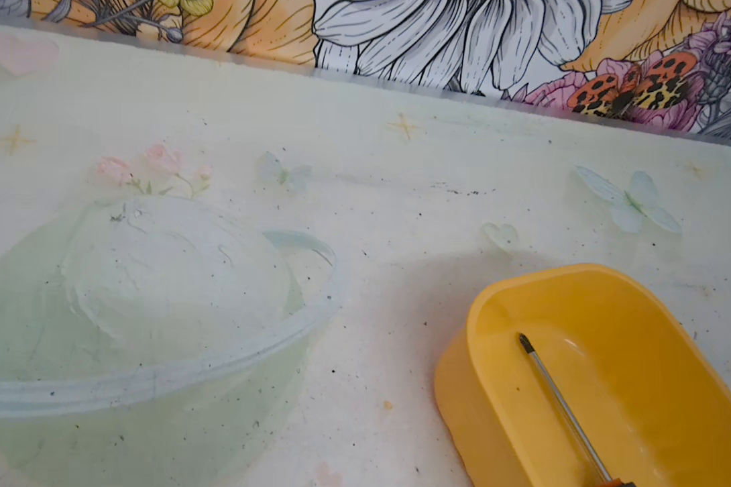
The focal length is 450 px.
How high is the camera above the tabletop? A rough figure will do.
around 26 cm
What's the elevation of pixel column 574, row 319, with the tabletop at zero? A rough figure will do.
around 2 cm
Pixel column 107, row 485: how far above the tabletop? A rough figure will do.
around 0 cm
